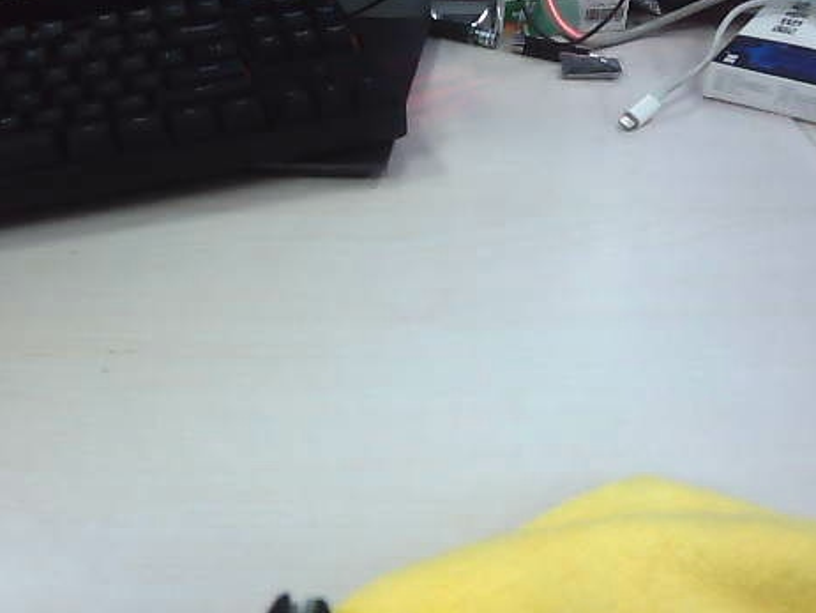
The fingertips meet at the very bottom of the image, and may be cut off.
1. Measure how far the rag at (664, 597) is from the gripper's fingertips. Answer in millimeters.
~144 millimeters
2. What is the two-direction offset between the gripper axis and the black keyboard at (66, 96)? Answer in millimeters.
Left: 148 millimeters / down: 29 millimeters
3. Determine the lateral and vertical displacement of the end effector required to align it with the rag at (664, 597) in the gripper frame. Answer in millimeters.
Right: 81 millimeters / down: 89 millimeters
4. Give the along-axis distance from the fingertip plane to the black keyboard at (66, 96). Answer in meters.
~0.326 meters
